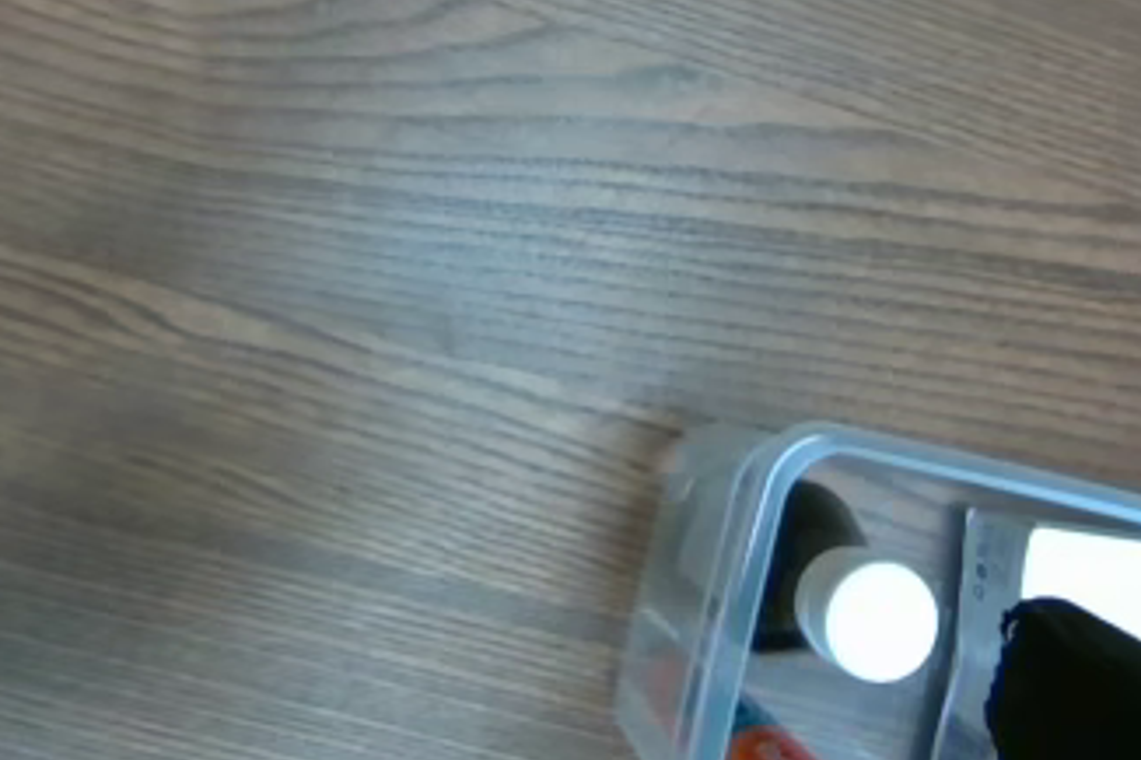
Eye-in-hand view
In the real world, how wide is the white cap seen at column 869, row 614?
My estimate is 3.4 centimeters.

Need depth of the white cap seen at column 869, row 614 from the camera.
About 28.0 centimeters from the camera.

